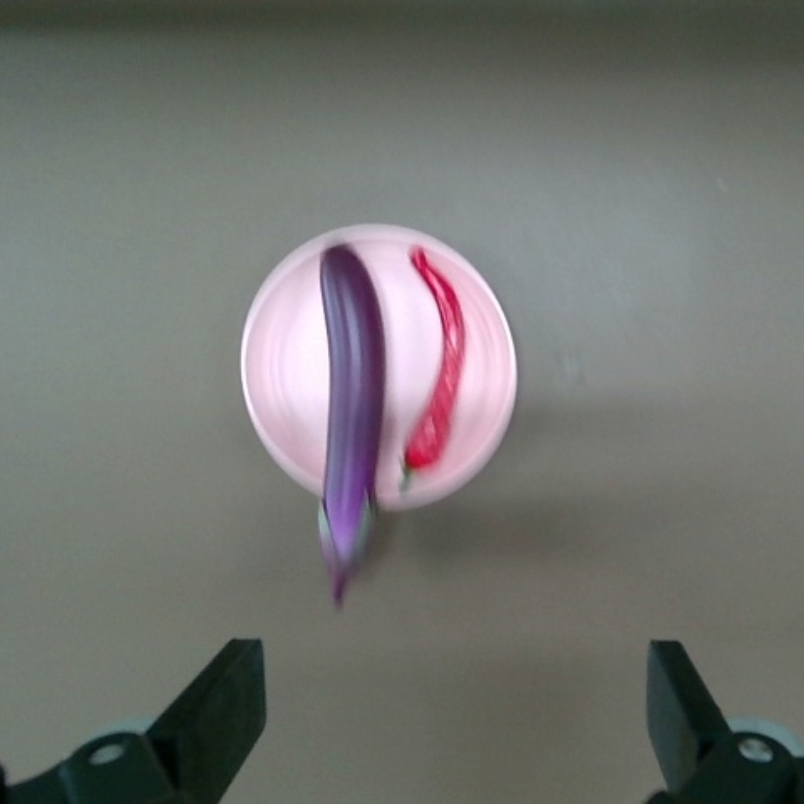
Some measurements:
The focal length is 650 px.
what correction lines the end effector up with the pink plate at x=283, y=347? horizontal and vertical 15.0 cm to the left / 8.0 cm up.
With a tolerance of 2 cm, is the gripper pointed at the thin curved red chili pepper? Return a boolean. False
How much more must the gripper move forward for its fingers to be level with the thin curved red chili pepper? Approximately 32.1 cm.
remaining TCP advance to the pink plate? Approximately 32.3 cm.
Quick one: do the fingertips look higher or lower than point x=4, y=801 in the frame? Higher.
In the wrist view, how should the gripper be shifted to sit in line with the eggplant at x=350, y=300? 9.1 cm to the left / 11.1 cm up.
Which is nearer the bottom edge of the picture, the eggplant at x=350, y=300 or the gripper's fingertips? The gripper's fingertips.
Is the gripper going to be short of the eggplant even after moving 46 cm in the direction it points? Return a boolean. False
